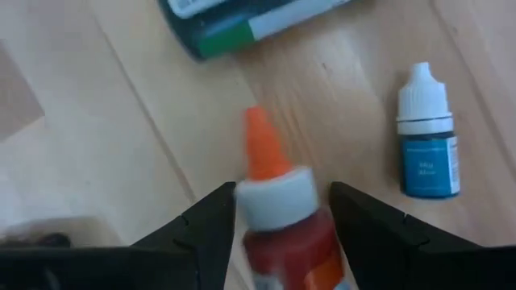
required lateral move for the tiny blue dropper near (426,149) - Right
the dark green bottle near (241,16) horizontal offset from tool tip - Left 16 mm
